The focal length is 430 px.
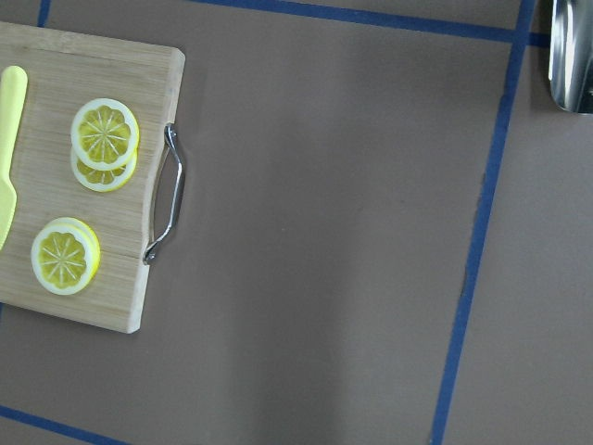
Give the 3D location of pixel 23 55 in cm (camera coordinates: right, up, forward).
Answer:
(-23.7, 14.3, 36.8)

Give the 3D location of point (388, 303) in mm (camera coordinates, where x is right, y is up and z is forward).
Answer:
(73, -66, 344)

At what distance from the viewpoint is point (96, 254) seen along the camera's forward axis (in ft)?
1.175

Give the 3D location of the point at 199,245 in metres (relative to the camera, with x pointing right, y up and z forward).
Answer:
(-0.084, -0.021, 0.365)

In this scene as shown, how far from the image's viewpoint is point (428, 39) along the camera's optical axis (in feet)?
1.098

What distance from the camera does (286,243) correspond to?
1.164 feet

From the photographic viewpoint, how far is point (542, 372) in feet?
1.077

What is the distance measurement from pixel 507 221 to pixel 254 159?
0.674 feet

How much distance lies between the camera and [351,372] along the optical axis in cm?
35.0

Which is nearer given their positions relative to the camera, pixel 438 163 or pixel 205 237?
pixel 438 163

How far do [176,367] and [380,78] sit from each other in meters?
0.296

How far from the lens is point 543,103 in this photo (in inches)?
12.74

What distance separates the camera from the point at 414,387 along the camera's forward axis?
13.48 inches

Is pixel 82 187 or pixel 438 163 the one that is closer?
pixel 438 163

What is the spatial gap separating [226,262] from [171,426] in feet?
0.501

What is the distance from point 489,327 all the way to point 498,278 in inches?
1.53

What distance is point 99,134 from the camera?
1.151ft

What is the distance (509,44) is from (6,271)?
1.495 ft

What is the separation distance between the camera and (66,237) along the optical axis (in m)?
0.356

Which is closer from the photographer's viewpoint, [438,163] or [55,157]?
[438,163]

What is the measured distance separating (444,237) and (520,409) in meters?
0.145
